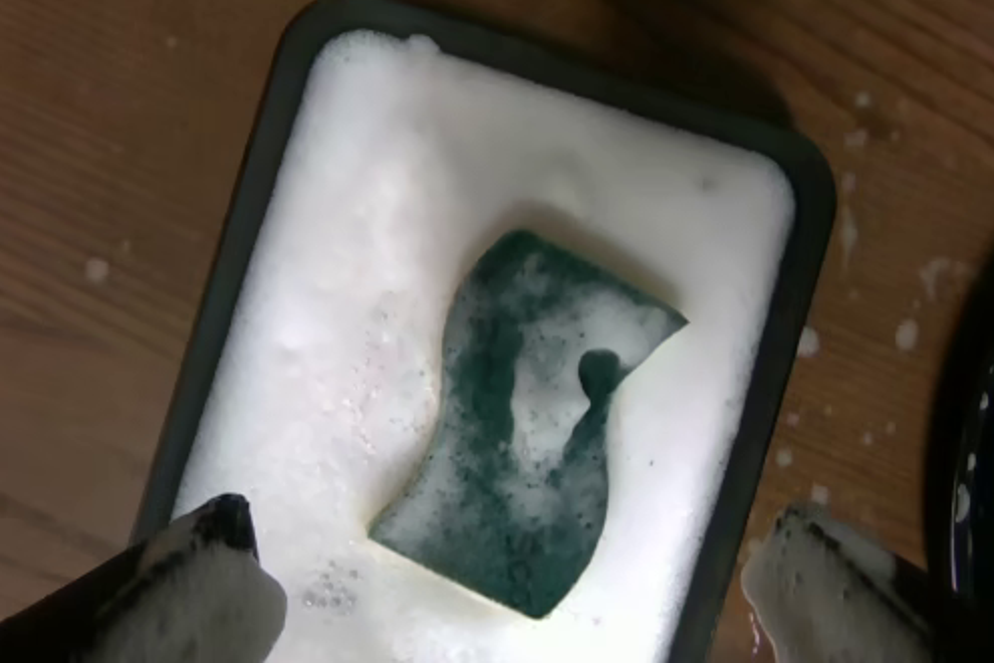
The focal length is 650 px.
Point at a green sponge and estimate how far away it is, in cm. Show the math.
Location: (531, 422)
Edge pixels: (459, 583), (590, 262)
Size in the image = sqrt((590 - 459)^2 + (583 - 262)^2) = 347 px
Real size: about 11.4 cm
Depth = focal length * real size / size in the image = 650 * 11.4 / 347 = 21.4 cm
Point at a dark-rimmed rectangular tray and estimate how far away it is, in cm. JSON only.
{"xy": [250, 242], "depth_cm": 21.5}
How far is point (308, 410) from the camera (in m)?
0.218
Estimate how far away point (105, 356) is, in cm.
23.6
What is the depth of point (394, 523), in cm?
21.4
